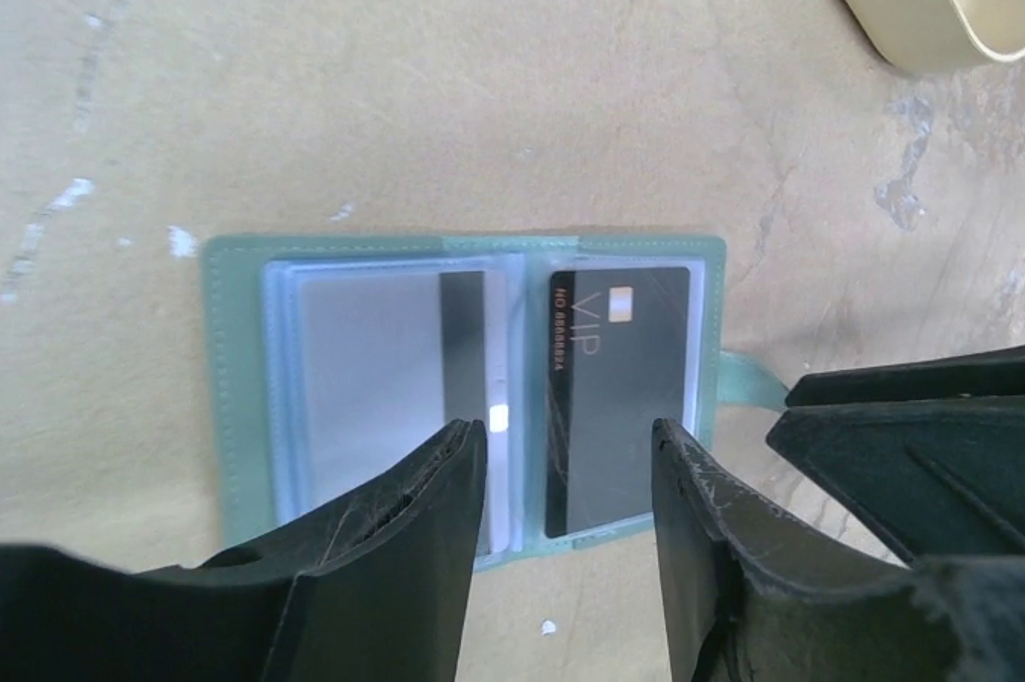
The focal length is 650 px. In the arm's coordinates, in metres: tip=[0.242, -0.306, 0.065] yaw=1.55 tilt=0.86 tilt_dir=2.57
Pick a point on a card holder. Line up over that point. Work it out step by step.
Card holder: pixel (384, 337)
Going straight down, the gripper lands at: (487, 392)
Gap right in the picture ≈ -0.028 m
Gap up in the picture ≈ 0.018 m
Picture right, in the arm's axes = (cos(yaw), sin(yaw)) = (cos(1.55), sin(1.55)) = (0.021, 1.000)
Picture up, in the arm's axes = (-sin(yaw), cos(yaw)) = (-1.000, 0.021)
Move = gap right × picture right + gap up × picture up = -0.028 × (0.021, 1.000) + 0.018 × (-1.000, 0.021) = (-0.019, -0.028) m
Goal = tip + move = (0.242, -0.306) + (-0.019, -0.028) = (0.223, -0.334) m
Length of the move = √((-0.019)² + (-0.028)²) = 0.034 m
Lined up before moving (within 0.02 m)? 0.034 ≥ 0.02, so no
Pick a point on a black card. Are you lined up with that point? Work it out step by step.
Black card: pixel (620, 309)
Going straight down, the gripper lands at: (487, 392)
Gap right in the picture ≈ 0.045 m
Gap up in the picture ≈ 0.022 m
Picture right, in the arm's axes = (cos(yaw), sin(yaw)) = (cos(1.55), sin(1.55)) = (0.021, 1.000)
Picture up, in the arm's axes = (-sin(yaw), cos(yaw)) = (-1.000, 0.021)
Move = gap right × picture right + gap up × picture up = 0.045 × (0.021, 1.000) + 0.022 × (-1.000, 0.021) = (-0.021, 0.045) m
Goal = tip + move = (0.242, -0.306) + (-0.021, 0.045) = (0.221, -0.261) m
Length of the move = √((-0.021)² + 0.045²) = 0.050 m
Lined up (within 0.02 m)? 0.050 ≥ 0.02, so no
